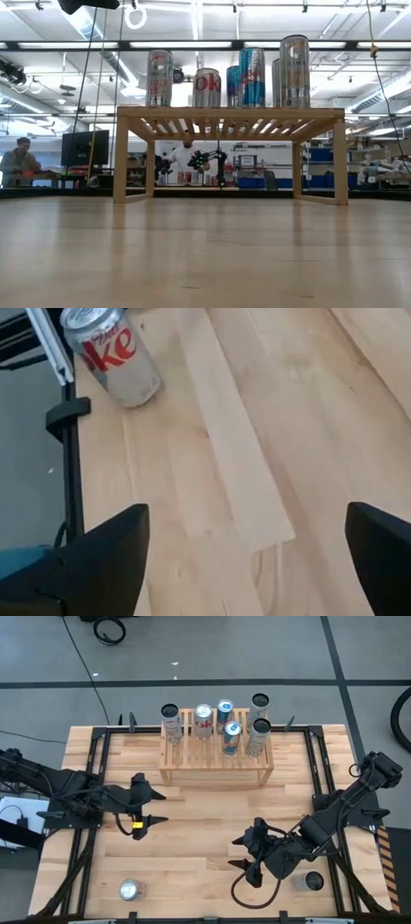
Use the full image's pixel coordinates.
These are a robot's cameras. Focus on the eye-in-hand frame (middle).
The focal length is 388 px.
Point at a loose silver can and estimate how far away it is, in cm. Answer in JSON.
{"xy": [111, 345], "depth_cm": 38.0}
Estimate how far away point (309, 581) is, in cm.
30.6
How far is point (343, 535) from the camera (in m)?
0.318
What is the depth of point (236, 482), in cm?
37.0
